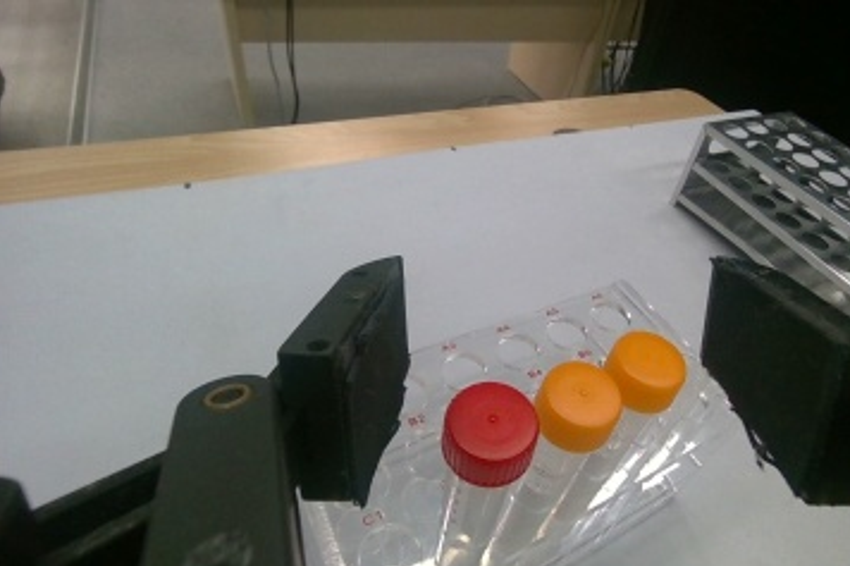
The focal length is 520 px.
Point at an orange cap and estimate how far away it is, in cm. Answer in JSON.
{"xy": [579, 404], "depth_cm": 12.6}
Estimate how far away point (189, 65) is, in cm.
192.4
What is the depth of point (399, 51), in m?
2.314
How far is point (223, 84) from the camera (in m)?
1.868
